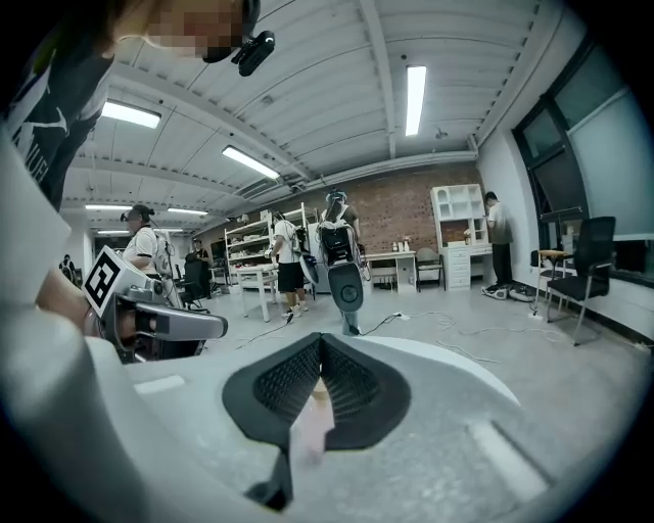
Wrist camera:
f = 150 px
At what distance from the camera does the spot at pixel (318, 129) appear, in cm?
About 207.1 cm.
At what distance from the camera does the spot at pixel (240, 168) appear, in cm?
About 277.8 cm.
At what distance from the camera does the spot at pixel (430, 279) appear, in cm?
About 278.6 cm.
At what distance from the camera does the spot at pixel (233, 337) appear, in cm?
About 164.0 cm.
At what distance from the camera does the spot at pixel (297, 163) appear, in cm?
About 296.4 cm.
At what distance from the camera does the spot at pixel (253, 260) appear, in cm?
About 431.9 cm.
